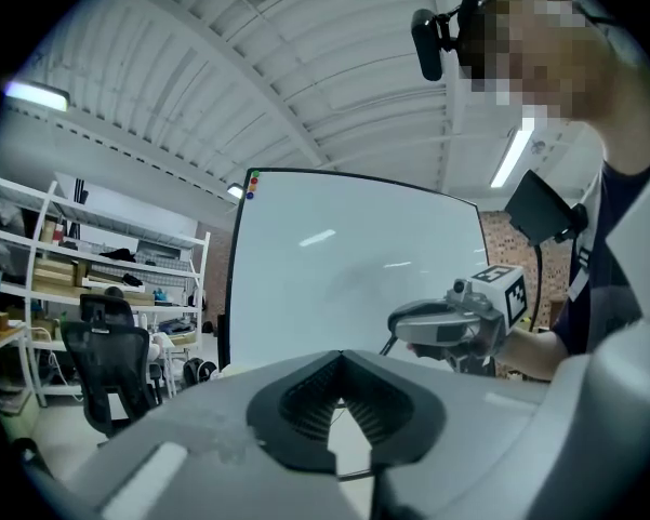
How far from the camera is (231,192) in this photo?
1.830 meters

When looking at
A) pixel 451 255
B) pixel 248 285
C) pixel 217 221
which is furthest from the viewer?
pixel 217 221

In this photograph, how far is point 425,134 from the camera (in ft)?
4.472

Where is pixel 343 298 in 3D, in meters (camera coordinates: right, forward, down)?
(0.060, 0.525, 0.128)

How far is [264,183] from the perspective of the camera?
583 mm

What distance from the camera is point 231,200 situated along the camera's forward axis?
247.9cm

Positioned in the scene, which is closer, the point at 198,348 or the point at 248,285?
the point at 248,285

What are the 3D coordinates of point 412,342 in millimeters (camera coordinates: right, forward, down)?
(95, 153, 90)

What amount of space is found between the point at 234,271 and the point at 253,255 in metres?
0.085

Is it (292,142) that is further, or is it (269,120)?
(292,142)

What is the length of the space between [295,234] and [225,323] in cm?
37.9

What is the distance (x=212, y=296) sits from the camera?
438.9 centimetres

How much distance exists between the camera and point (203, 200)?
235.5 cm

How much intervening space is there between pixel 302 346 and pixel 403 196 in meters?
0.706

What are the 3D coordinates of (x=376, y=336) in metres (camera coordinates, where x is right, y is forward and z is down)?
(0.175, 0.507, 0.262)

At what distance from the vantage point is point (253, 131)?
1.431 meters

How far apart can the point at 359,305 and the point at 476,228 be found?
2.497 feet

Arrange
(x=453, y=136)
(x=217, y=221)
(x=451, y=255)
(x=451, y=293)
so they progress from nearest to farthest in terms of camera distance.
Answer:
(x=451, y=293) → (x=451, y=255) → (x=453, y=136) → (x=217, y=221)

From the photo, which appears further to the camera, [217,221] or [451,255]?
[217,221]

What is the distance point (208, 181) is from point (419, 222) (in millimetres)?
2732

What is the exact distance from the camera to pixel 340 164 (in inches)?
79.71

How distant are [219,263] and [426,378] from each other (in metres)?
5.470

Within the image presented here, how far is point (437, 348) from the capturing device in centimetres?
18.5
